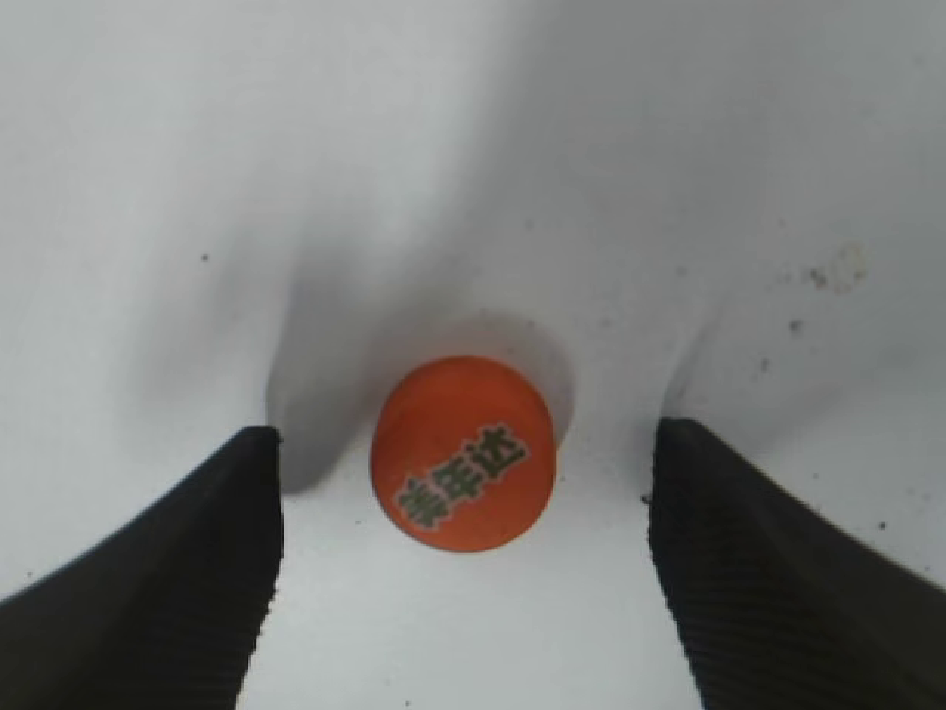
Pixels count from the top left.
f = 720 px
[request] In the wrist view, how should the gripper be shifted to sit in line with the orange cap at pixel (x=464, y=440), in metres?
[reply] You'd go 0.001m left and 0.016m up.
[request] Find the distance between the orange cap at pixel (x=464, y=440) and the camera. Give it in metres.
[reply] 0.104m or so.
